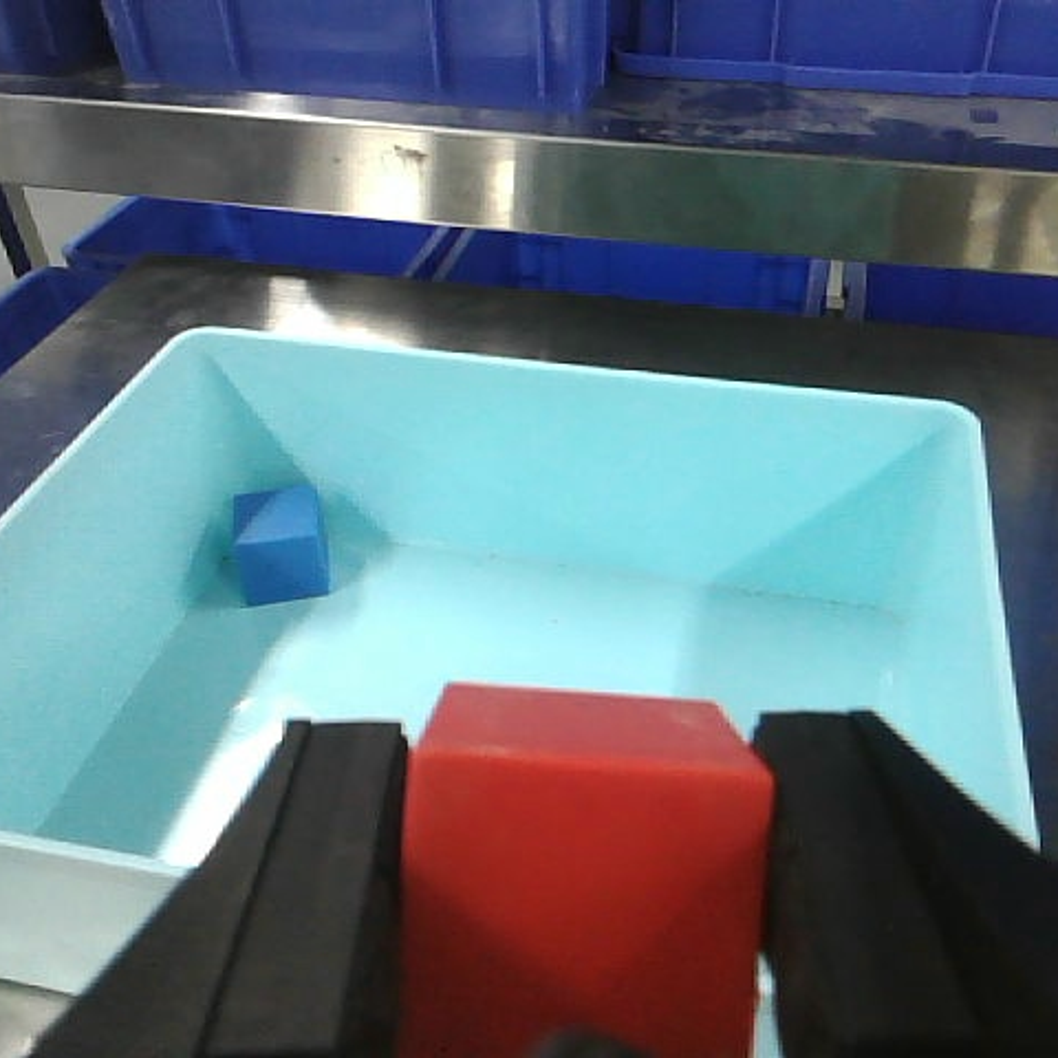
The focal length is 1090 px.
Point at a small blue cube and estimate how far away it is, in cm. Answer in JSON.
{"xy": [283, 545], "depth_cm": 44.6}
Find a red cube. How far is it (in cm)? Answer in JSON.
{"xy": [587, 862], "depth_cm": 9.8}
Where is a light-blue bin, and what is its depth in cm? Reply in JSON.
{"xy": [71, 554], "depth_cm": 38.4}
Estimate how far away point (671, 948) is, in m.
0.10
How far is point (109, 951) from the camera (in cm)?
30.5
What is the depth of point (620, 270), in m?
1.39
